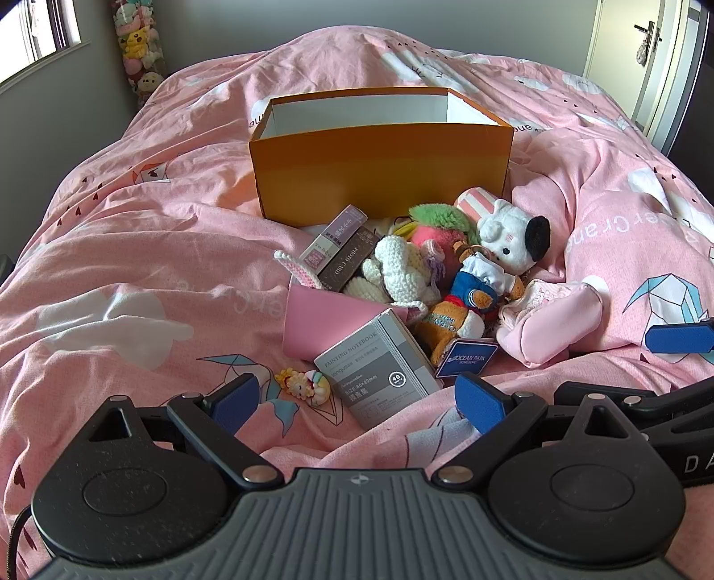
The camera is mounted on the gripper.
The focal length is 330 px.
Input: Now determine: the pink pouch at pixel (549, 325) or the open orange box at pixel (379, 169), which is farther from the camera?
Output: The open orange box
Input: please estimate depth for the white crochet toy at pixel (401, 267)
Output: Around 29.3 cm
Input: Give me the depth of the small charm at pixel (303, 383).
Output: Around 27.9 cm
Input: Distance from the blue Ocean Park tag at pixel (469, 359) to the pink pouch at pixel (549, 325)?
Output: Around 7.2 cm
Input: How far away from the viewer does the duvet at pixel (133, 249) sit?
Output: Around 30.0 cm
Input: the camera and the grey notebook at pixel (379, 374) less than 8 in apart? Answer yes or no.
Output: No
